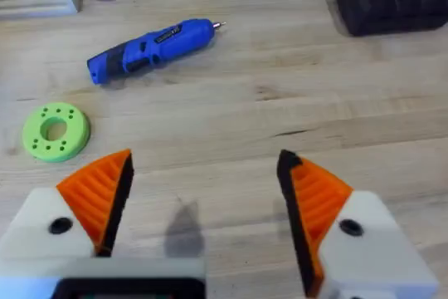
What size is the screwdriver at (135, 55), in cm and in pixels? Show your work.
Actual size ≈ 22.6 cm
Edges: (89, 72), (221, 26)
Size in the image = √((221 - 89)² + (72 - 26)²) = 140 px
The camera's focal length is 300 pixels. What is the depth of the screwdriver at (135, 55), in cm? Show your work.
Distance from the camera = focal length · actual size / size in the image = 300 · 22.6 / 140 = 48.4 cm
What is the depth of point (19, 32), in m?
0.512
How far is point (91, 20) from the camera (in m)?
0.522
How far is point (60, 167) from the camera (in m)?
0.426
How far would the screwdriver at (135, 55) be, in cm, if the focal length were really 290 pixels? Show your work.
Distance from the camera = focal length · actual size / size in the image = 290 · 22.6 / 140 = 46.8 cm
